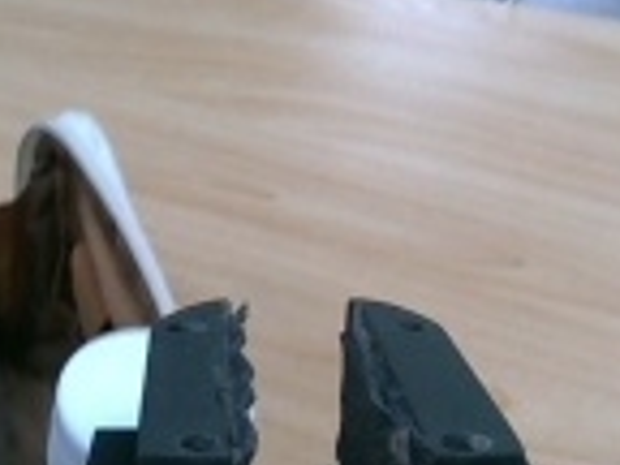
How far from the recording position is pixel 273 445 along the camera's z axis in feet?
0.913

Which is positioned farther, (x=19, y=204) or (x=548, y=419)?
(x=548, y=419)

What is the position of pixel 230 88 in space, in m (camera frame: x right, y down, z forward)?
(-0.038, -0.066, 0.442)

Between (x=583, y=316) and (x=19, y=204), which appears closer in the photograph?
(x=19, y=204)

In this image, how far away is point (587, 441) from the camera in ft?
0.906

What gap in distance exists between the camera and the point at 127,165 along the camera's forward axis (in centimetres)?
39.7

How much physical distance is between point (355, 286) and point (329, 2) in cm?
21.9

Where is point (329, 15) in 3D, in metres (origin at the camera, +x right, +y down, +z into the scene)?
(0.008, -0.109, 0.491)

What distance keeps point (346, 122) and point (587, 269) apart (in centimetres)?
12.7

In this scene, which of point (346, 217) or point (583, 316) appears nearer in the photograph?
point (583, 316)

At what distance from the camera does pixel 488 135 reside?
40.1 centimetres

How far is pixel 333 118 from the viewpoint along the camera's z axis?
0.418m

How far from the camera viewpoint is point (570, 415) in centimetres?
28.4

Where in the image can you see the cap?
(96,389)

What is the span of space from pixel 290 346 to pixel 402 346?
21.6 cm

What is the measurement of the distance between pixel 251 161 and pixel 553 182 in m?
0.120

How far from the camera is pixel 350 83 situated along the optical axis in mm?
438

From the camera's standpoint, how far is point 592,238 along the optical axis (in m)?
0.347
